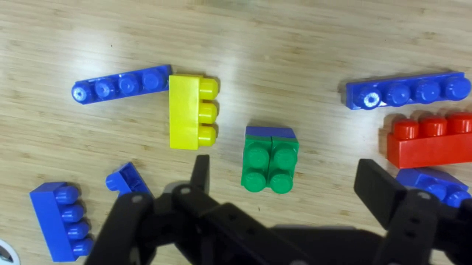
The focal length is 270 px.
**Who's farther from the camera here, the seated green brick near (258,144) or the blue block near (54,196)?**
blue block

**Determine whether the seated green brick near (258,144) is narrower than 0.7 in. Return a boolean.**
false

